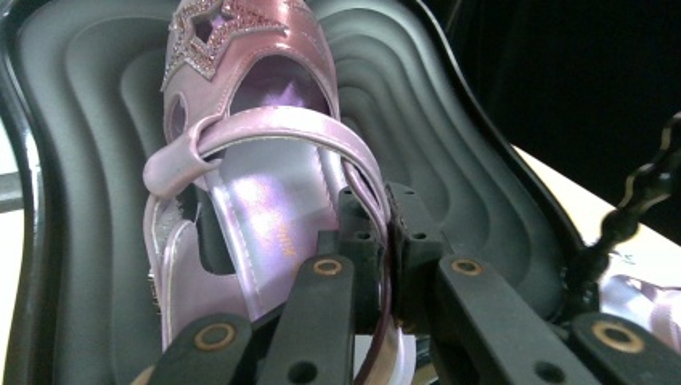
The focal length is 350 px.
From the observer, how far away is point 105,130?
174 millimetres

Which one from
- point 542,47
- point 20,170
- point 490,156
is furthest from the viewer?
point 542,47

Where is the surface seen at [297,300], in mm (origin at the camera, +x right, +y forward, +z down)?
(-8, 64, 20)

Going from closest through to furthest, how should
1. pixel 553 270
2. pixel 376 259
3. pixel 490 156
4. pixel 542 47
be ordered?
pixel 376 259, pixel 553 270, pixel 490 156, pixel 542 47

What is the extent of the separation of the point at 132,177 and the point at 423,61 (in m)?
0.21

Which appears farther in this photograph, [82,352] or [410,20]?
[410,20]

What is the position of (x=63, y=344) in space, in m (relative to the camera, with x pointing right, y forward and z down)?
(-0.106, 0.132, 0.058)

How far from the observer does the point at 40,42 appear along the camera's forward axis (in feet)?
0.59

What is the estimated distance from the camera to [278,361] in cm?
5.1

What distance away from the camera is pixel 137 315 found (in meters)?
0.14

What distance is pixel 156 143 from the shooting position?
0.578 ft

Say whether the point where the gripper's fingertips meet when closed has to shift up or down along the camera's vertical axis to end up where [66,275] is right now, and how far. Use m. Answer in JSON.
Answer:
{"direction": "down", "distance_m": 0.026}

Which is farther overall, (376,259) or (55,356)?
(55,356)

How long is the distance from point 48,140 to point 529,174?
268mm

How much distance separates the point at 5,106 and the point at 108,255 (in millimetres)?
83

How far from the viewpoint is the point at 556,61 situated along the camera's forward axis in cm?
73.2

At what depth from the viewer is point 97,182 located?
0.16 metres

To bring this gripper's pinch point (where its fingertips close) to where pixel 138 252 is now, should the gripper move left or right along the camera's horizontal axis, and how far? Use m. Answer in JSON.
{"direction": "left", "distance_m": 0.100}

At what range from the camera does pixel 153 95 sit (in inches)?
7.31

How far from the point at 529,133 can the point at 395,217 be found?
909mm

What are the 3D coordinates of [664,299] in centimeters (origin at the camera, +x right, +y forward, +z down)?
(24.8, 26.6, 8.2)

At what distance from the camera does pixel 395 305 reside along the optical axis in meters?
0.09

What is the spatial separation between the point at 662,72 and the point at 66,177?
0.88 m

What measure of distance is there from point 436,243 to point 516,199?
169 millimetres

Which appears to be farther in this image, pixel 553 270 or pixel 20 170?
pixel 553 270

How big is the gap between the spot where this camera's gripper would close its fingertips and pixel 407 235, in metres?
0.03

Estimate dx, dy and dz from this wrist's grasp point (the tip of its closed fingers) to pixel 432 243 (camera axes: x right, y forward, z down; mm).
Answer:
(12, -34, 4)
